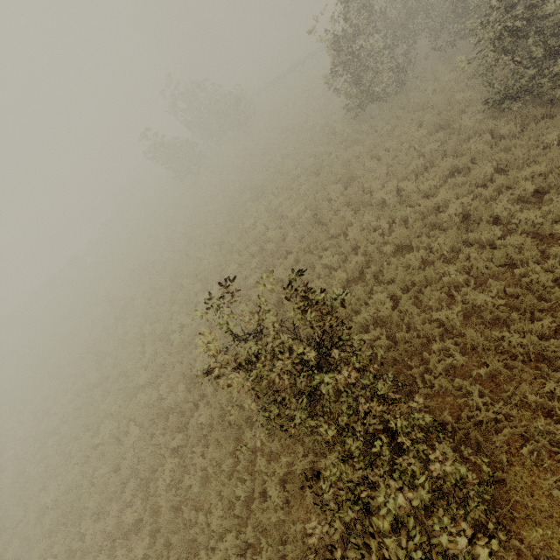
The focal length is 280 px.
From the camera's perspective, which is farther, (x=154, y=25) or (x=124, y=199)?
(x=154, y=25)

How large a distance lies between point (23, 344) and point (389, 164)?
3303cm

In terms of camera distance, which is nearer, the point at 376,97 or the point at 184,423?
the point at 184,423

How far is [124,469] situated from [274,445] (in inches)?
221

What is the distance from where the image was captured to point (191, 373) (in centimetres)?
1056

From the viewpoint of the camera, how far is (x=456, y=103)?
458 inches

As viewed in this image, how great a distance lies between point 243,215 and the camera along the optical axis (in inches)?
660

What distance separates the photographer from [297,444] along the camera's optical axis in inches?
271

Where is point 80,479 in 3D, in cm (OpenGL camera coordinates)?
(-757, -757, -1060)

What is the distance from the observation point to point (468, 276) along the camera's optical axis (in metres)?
7.30

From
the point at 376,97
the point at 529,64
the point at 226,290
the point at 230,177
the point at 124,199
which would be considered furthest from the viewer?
the point at 124,199

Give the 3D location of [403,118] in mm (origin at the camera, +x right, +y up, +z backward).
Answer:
(5873, 7657, -13281)

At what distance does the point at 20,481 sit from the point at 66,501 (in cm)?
505

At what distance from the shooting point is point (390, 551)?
2164mm

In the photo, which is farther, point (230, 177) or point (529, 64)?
point (230, 177)

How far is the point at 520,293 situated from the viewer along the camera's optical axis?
630cm

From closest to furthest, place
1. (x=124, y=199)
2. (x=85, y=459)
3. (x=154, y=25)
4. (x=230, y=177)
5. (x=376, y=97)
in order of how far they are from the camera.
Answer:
(x=85, y=459) → (x=376, y=97) → (x=230, y=177) → (x=124, y=199) → (x=154, y=25)

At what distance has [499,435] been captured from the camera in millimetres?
4934

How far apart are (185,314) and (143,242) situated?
14085 mm

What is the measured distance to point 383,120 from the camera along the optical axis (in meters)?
14.2

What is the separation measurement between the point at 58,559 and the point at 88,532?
6.12ft

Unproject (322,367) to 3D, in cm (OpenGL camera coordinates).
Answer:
(73, -152, -484)
